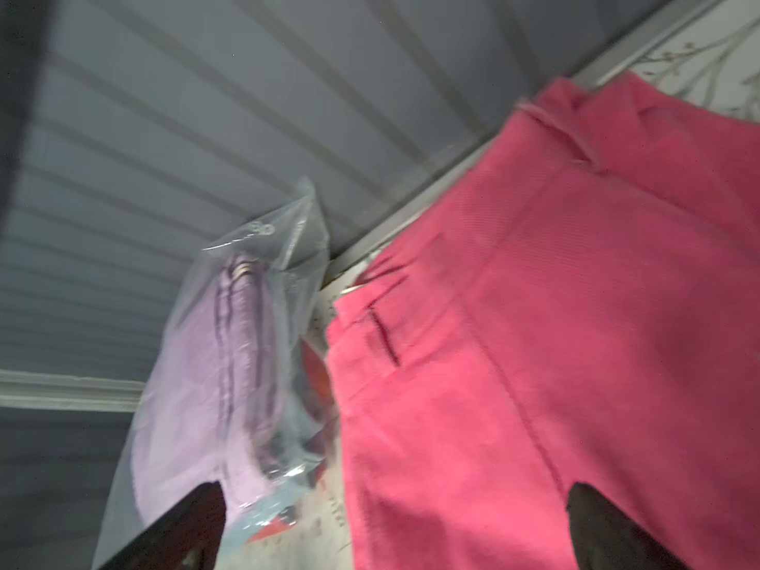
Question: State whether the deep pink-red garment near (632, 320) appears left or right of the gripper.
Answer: right

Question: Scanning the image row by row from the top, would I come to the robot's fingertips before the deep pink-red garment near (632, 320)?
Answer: no

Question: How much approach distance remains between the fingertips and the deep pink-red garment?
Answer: 6cm

